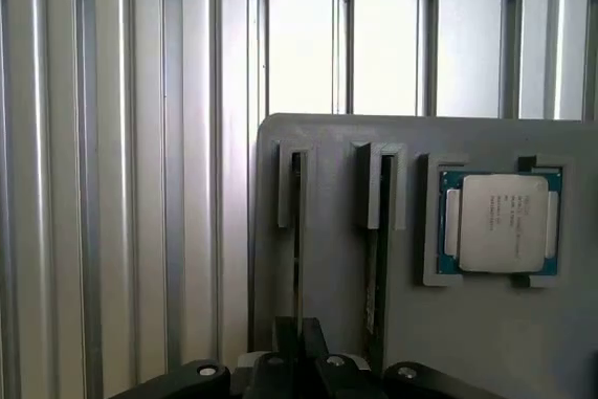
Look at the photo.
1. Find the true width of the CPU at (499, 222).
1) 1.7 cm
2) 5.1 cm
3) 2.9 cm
2
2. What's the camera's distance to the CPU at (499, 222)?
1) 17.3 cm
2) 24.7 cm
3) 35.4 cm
1
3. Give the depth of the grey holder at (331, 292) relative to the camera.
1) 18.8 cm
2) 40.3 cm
1
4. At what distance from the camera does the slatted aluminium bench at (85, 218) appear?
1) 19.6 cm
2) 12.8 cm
1
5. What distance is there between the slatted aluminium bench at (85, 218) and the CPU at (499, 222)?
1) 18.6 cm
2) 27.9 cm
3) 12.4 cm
1
